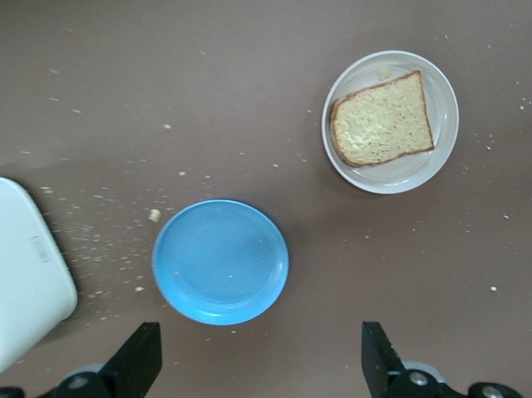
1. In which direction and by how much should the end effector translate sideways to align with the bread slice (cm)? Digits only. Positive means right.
14.5
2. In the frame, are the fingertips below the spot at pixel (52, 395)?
no
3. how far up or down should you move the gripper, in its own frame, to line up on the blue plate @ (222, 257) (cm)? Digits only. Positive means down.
5.6
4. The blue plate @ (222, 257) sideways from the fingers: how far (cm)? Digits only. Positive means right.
-8.5
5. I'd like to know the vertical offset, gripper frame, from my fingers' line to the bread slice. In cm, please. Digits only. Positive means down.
-14.2
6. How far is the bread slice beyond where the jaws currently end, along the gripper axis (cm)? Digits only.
32.9
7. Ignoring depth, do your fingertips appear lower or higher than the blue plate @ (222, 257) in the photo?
lower
